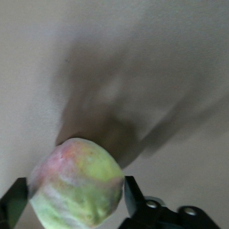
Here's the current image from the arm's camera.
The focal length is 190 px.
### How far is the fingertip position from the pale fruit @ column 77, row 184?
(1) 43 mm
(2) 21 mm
(1)

